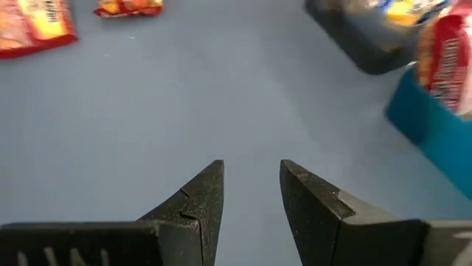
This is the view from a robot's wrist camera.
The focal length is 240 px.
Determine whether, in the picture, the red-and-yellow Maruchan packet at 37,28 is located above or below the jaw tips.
The red-and-yellow Maruchan packet at 37,28 appears above the jaw tips in the picture.
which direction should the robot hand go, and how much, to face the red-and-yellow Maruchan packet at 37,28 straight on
Move the gripper 11.8 inches left and 2.9 inches up.
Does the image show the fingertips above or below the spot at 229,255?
In the image, the fingertips are above the spot at 229,255.
